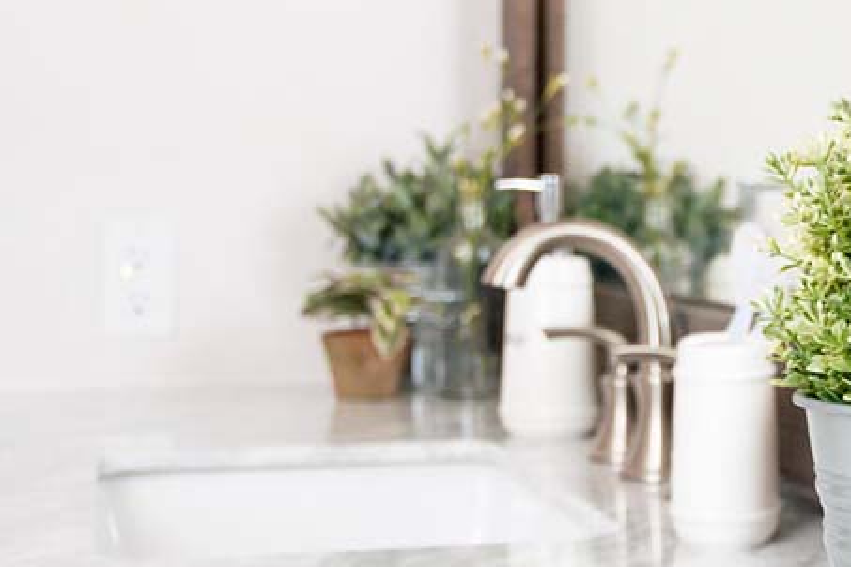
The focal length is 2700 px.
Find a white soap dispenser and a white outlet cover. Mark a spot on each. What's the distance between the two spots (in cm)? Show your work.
White soap dispenser: pixel (538, 357), depth ≈ 194.3 cm
White outlet cover: pixel (139, 276), depth ≈ 219.1 cm
Gap in the image plane ≈ 33.9 cm
Depth gap = 219.1 - 194.3 = 24.8 cm
Total distance = √(gap in the image plane² + depth gap²) = √(33.9² + 24.8²) = 42.0 cm
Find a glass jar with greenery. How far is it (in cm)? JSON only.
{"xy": [444, 237], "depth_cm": 215.9}
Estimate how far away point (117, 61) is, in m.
2.18
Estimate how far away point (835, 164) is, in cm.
118.6
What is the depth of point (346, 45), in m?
2.25
